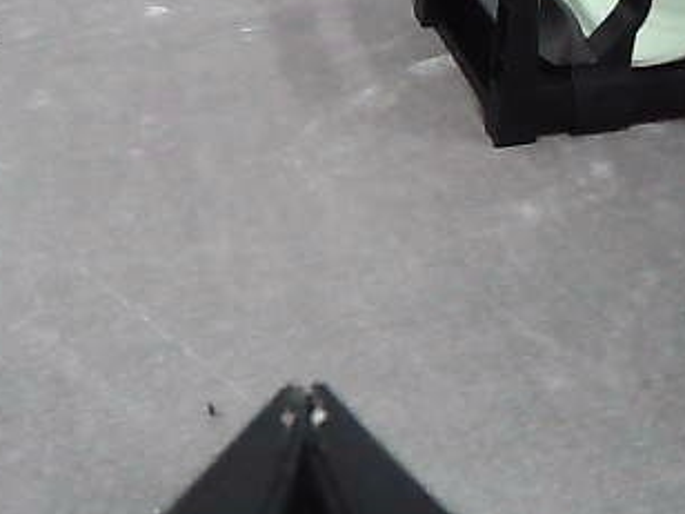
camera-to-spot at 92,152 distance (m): 0.373
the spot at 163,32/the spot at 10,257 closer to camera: spot at 10,257
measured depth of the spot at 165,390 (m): 0.278
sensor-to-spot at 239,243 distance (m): 0.329
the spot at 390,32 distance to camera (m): 0.454
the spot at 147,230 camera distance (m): 0.336
